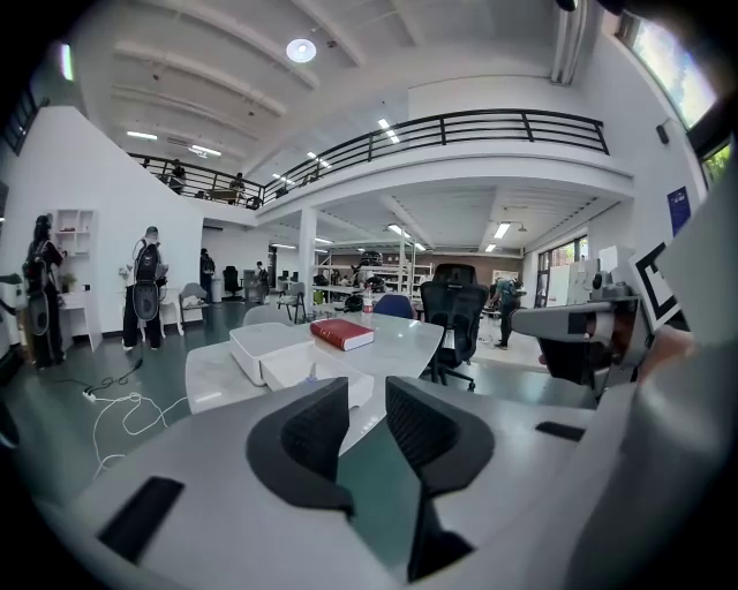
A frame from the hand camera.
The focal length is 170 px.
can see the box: YES
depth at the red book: 0.7m
